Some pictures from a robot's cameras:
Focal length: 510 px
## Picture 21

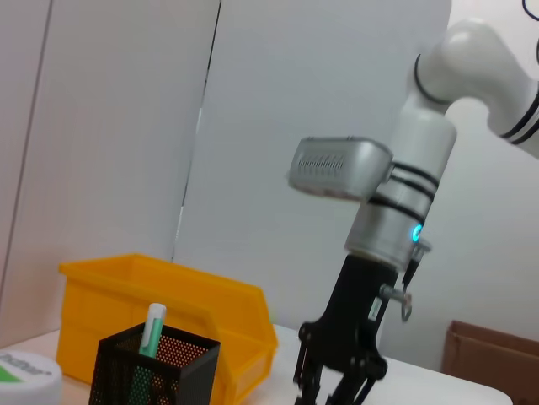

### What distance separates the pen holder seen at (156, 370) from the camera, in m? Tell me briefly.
0.37 meters, roughly.

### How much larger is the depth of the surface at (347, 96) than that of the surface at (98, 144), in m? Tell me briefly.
The surface at (347, 96) is farther by 0.22 meters.

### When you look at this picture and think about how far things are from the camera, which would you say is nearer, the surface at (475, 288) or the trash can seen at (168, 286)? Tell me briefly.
The trash can seen at (168, 286) is closer to the camera.

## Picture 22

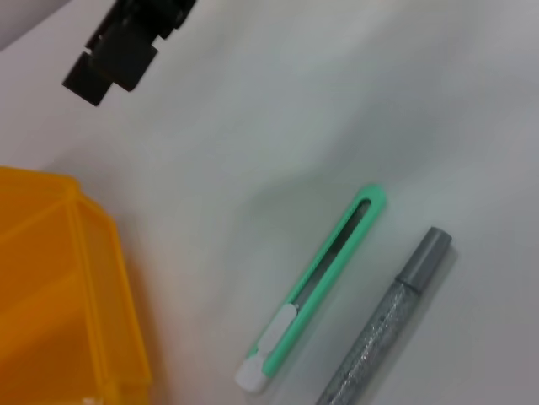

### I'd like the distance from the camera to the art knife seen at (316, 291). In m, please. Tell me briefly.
That's 0.27 meters.

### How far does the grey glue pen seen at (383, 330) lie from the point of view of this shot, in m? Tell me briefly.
About 0.24 meters from the camera.

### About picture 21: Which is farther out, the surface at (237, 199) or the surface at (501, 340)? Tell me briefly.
The surface at (501, 340).

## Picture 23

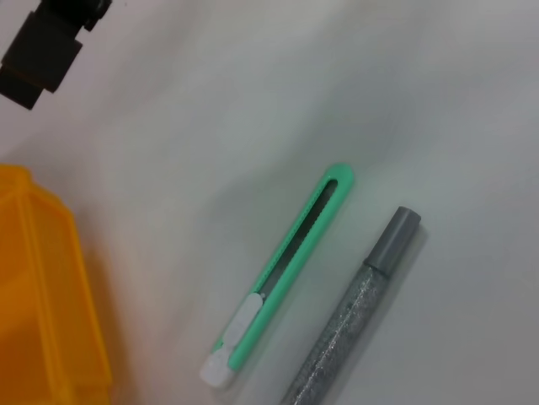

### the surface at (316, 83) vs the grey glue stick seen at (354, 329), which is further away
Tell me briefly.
The surface at (316, 83), I'd say.

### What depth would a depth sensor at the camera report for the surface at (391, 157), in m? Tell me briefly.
About 0.27 meters.

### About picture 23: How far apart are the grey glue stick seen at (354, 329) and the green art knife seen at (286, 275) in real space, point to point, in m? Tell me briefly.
Estimated: 0.04 meters.

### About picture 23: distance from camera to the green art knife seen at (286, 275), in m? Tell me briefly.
0.26 meters or so.

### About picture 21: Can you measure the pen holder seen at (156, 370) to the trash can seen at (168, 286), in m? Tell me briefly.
Around 0.28 meters.

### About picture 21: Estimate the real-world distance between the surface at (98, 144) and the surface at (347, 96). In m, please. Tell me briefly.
Close to 0.44 meters.

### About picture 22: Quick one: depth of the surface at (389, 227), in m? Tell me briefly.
I'd estimate 0.28 meters.

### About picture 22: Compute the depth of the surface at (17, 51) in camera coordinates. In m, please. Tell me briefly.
Close to 0.51 meters.

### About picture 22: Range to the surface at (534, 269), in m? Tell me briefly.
I'd estimate 0.24 meters.

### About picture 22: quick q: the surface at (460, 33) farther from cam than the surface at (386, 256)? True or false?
true

